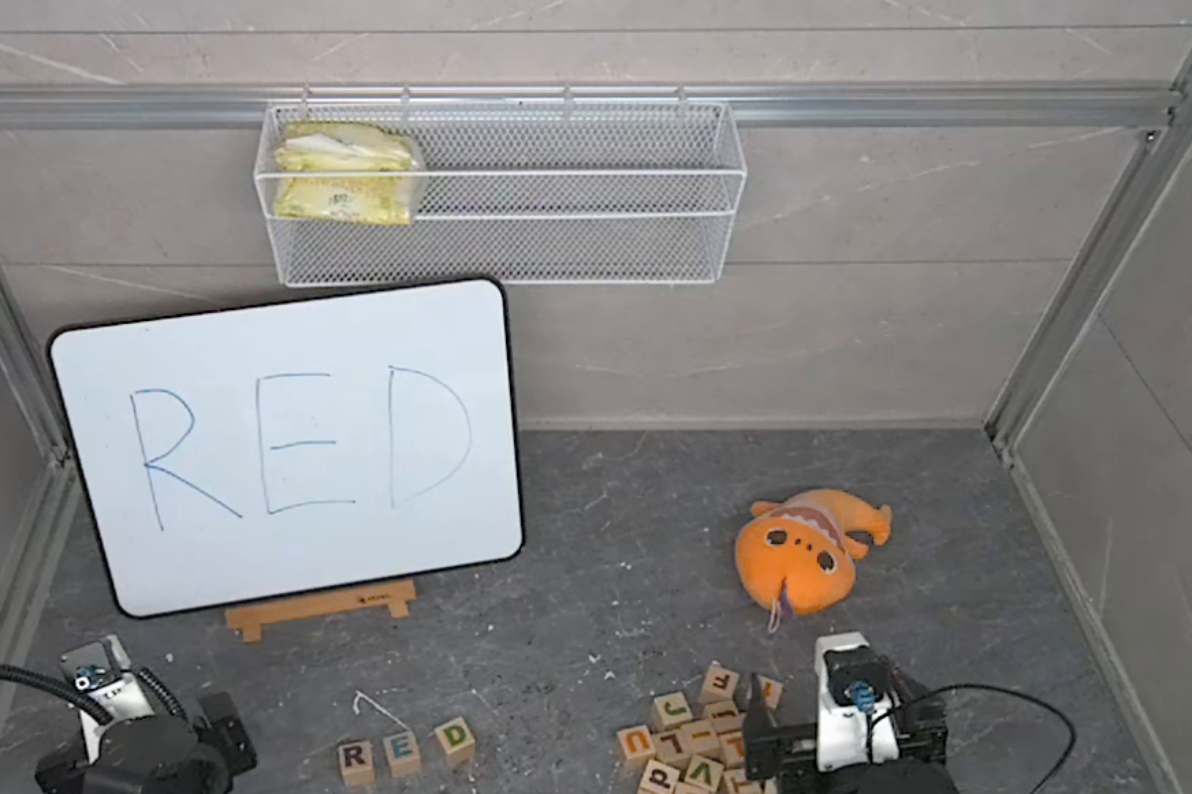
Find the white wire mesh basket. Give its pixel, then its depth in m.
(647, 208), 0.901 m
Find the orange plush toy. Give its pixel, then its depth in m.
(800, 555), 1.009 m
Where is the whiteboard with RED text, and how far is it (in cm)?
(228, 455), 94.6 cm
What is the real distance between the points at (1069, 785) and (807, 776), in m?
0.41
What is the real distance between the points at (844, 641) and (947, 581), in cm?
51.2
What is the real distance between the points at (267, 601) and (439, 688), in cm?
19.5
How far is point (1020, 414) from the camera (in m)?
1.23
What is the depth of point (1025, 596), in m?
1.08
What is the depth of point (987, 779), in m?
0.96
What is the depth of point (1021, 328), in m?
1.16
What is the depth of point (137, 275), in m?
1.10
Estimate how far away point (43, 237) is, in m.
1.07
